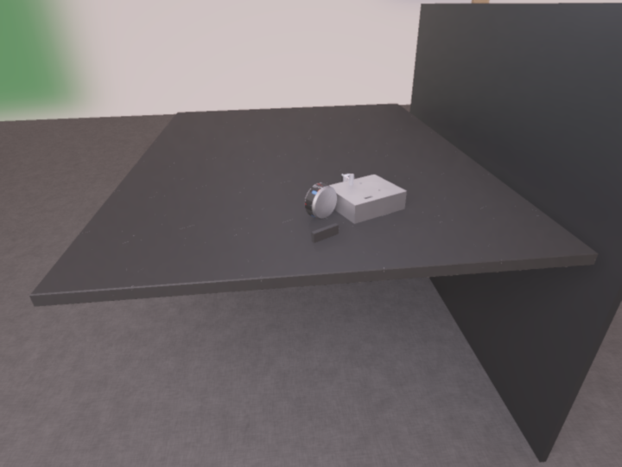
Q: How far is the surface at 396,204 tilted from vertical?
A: 0°.
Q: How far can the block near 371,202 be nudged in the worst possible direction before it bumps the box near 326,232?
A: 0.062 meters.
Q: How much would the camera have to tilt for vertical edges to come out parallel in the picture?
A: 30°.
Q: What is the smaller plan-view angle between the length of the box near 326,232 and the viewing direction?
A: 56°.
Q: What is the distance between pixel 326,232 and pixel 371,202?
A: 0.145 meters.
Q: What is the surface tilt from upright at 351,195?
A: 89°.
